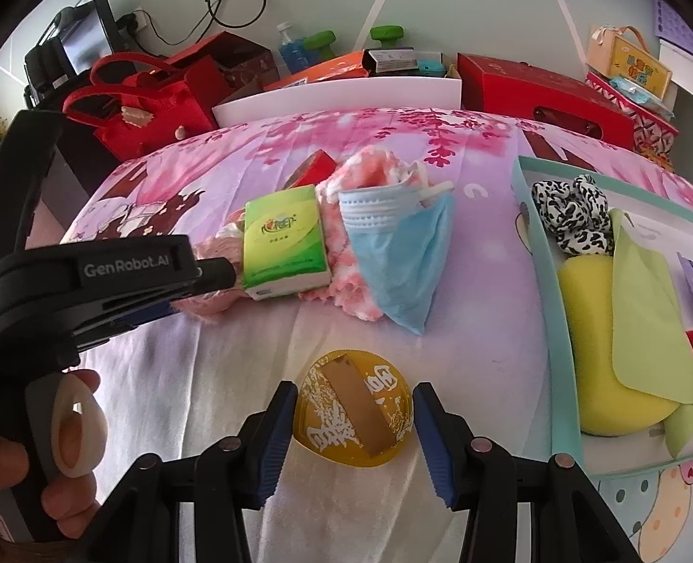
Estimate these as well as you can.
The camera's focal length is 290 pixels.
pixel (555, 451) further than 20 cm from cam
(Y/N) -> N
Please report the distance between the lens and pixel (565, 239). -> ~15.4 cm
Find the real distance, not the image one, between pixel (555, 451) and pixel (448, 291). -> ~10.4 cm
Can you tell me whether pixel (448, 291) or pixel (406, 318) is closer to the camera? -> pixel (406, 318)
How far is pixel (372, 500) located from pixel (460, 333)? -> ~9.3 cm
